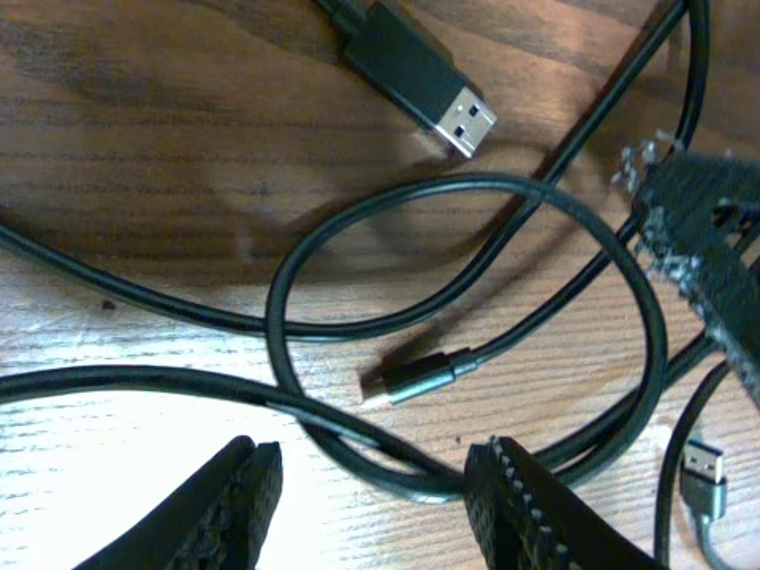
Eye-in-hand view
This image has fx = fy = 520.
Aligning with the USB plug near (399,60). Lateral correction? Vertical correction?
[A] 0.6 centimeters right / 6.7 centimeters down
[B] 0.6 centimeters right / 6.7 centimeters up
[B] 0.6 centimeters right / 6.7 centimeters up
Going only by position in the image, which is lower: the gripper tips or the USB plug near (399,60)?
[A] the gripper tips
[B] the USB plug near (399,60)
[A] the gripper tips
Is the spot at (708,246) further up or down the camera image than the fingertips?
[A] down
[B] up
[B] up
